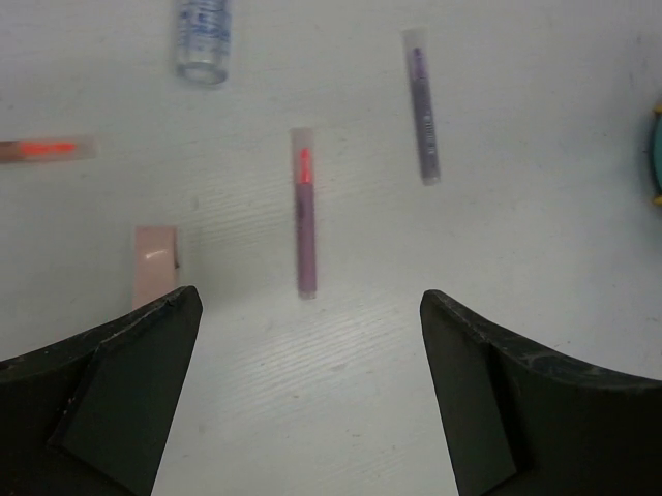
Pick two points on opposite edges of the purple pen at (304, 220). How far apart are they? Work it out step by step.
Real size ~ 12.2 cm
Edges: (301, 129), (308, 298)
Size in pixels = sqrt((308 - 301)**2 + (298 - 129)**2) = 169 px
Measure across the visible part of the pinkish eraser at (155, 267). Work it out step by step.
Real size ~ 2.2 cm
Edges: (136, 267), (176, 267)
Size in pixels = 176 - 136 = 40 px
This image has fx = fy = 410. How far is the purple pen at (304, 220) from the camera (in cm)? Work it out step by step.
Depth = focal length * real size / size in pixels = 410 * 12.2 / 169 = 29.6 cm
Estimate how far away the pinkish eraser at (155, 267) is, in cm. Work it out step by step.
Depth = focal length * real size / size in pixels = 410 * 2.2 / 40 = 22.6 cm
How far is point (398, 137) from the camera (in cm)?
31.3
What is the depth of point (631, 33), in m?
0.382
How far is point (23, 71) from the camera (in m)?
0.243
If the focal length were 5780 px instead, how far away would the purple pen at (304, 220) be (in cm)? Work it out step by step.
Depth = focal length * real size / size in pixels = 5780 * 12.2 / 169 = 417.3 cm
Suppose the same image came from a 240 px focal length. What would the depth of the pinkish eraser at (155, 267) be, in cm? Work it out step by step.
Depth = focal length * real size / size in pixels = 240 * 2.2 / 40 = 13.2 cm
